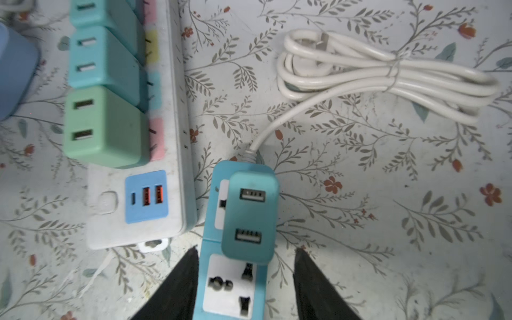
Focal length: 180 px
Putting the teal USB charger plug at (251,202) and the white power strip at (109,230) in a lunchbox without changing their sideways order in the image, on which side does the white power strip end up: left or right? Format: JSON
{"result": "left"}
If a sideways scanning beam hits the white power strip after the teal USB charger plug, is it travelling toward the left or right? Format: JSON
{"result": "left"}
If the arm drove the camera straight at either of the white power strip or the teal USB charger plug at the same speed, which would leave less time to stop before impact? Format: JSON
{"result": "the teal USB charger plug"}
